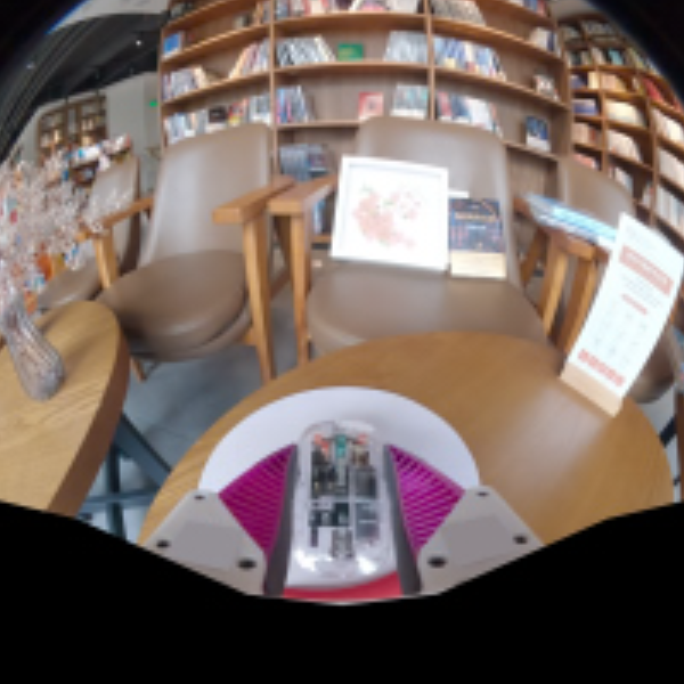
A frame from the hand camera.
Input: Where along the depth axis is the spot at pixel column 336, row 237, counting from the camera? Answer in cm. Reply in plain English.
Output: About 73.0 cm.
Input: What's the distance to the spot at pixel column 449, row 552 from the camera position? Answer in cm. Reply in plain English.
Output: Around 6.6 cm.
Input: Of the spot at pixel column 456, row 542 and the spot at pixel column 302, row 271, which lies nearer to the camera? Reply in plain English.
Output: Should be the spot at pixel column 456, row 542.
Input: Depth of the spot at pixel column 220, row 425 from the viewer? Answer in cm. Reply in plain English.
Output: About 27.0 cm.
